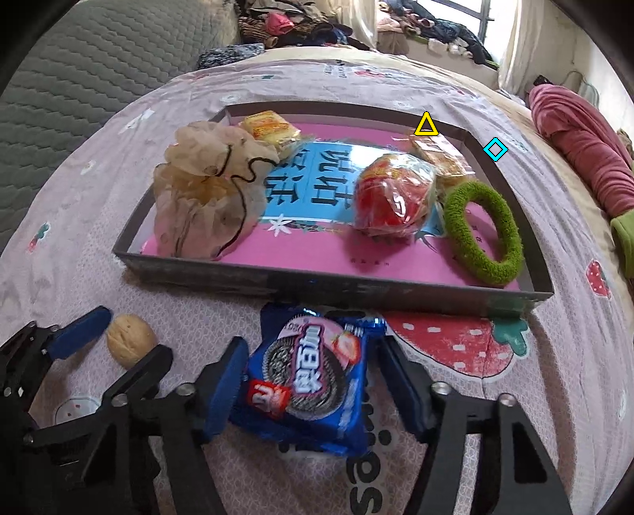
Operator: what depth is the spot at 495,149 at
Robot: 25 centimetres.
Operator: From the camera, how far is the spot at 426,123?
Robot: 23 centimetres.
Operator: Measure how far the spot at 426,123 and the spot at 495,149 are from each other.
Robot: 14 centimetres.
